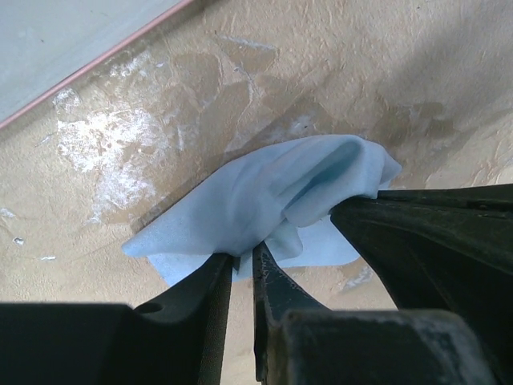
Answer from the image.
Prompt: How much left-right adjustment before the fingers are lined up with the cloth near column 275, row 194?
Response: Right by 1.4 centimetres

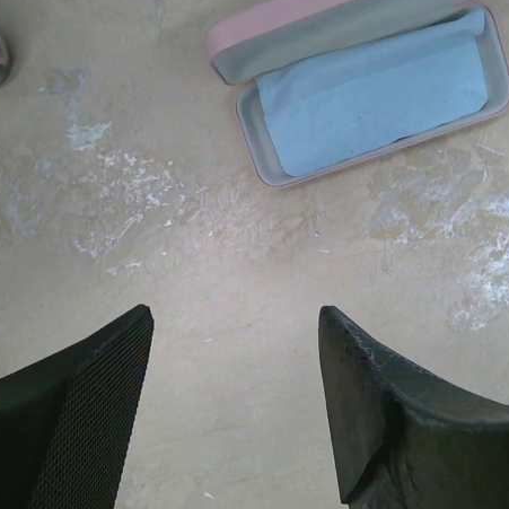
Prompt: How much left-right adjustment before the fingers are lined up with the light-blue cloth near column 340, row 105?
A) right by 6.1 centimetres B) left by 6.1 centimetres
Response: A

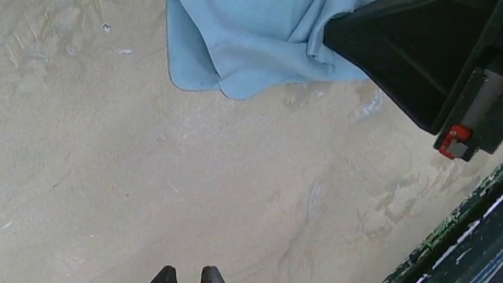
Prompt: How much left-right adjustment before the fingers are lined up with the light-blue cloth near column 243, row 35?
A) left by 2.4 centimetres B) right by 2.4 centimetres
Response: B

